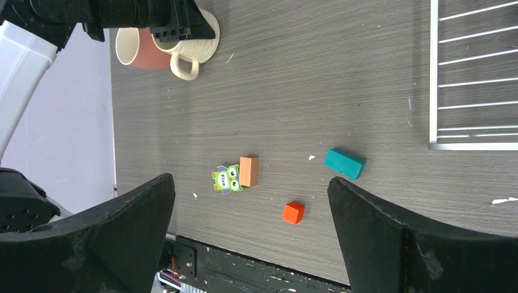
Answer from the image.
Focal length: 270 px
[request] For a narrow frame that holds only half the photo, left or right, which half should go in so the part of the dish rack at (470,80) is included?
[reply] Right.
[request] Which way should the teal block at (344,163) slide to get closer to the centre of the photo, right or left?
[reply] Left.
